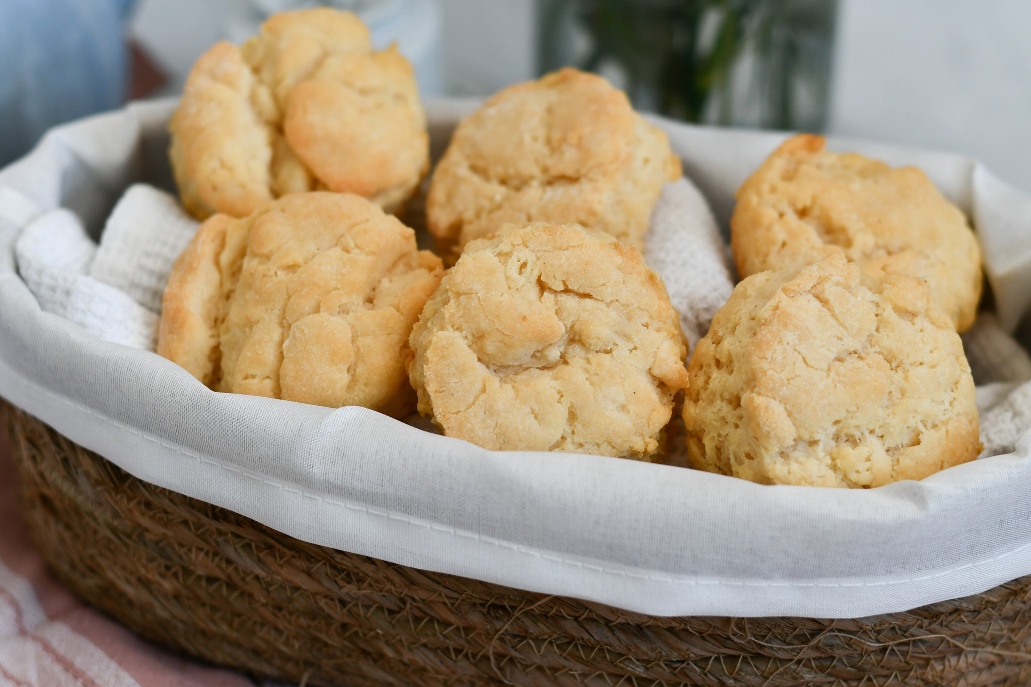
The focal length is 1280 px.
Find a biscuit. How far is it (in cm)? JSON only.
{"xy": [830, 381], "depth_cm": 29.8}
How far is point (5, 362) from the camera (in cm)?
33.6
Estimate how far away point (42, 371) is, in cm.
32.4
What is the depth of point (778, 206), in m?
0.358
